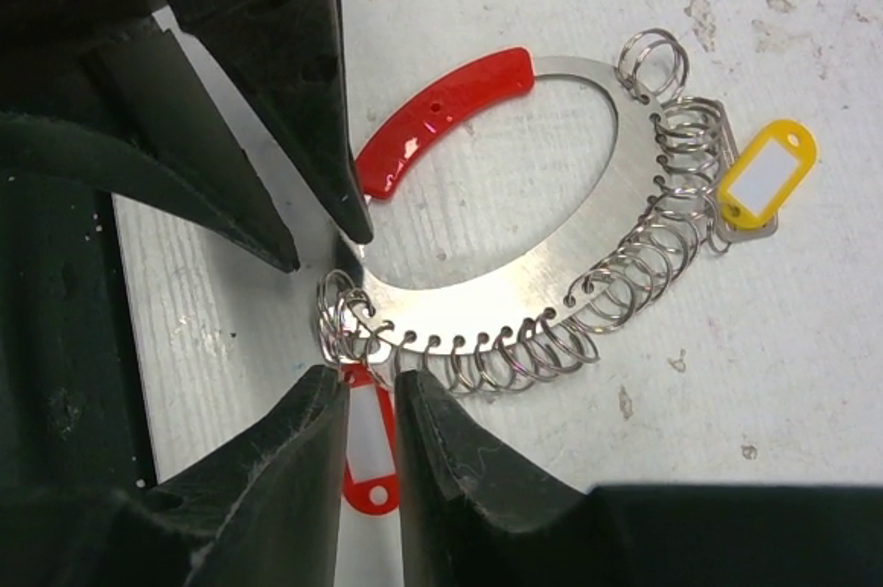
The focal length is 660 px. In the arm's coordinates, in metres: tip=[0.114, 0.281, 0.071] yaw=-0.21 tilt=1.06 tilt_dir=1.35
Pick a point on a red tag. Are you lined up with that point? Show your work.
Red tag: at (369, 455)
Where the gripper would land, going straight down: (367, 397)
Error right in the picture: about 0.001 m
Error up in the picture: about -0.018 m
Picture right, in the arm's axes = (cos(yaw), sin(yaw)) = (cos(-0.21), sin(-0.21)) = (0.978, -0.208)
Picture up, in the arm's axes = (-sin(yaw), cos(yaw)) = (0.208, 0.978)
Move = error right * picture right + error up * picture up = 0.001 * (0.978, -0.208) + (-0.018) * (0.208, 0.978) = (-0.003, -0.018) m
Goal = tip + move = (0.114, 0.281) + (-0.003, -0.018) = (0.111, 0.263) m
Distance to move = sqrt((-0.003)^2 + (-0.018)^2) = 0.018 m
Lined up (within 0.02 m)? 0.018 < 0.02, so yes
